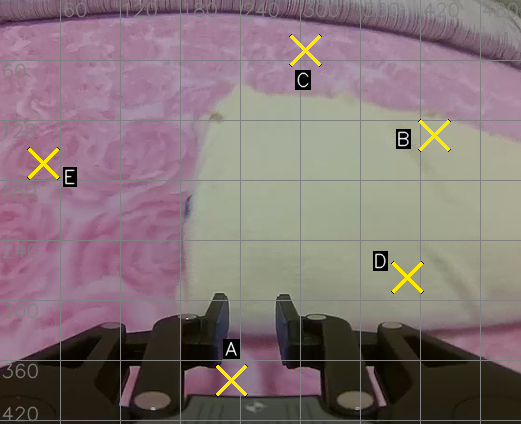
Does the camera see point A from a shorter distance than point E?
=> Yes
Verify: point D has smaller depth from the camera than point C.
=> Yes
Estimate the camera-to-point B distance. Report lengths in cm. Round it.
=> Approximately 35 centimetres.
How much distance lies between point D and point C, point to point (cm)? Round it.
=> Roughly 49 centimetres.
